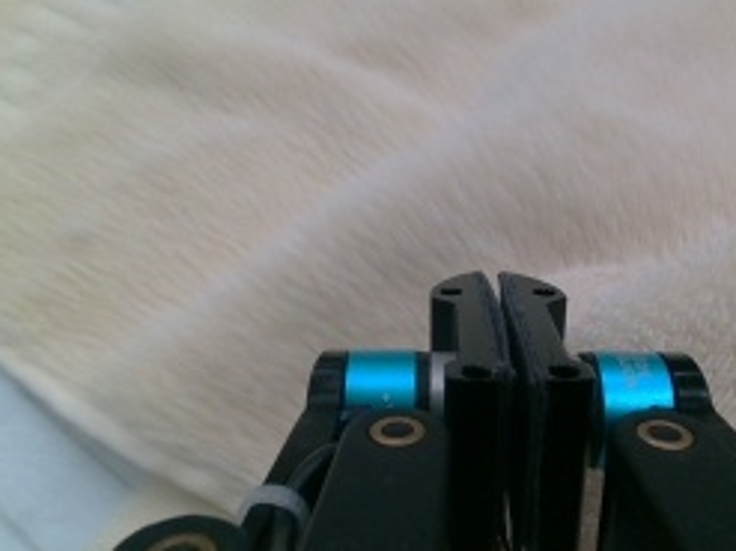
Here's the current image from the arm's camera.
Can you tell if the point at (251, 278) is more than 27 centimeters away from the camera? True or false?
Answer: false
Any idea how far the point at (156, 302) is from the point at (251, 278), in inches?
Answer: roughly 0.9 inches
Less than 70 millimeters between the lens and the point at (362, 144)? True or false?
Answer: false
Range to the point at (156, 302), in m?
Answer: roughly 0.165 meters
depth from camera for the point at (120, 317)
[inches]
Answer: roughly 6.5 inches
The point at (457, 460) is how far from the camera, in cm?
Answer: roughly 8.1 centimeters
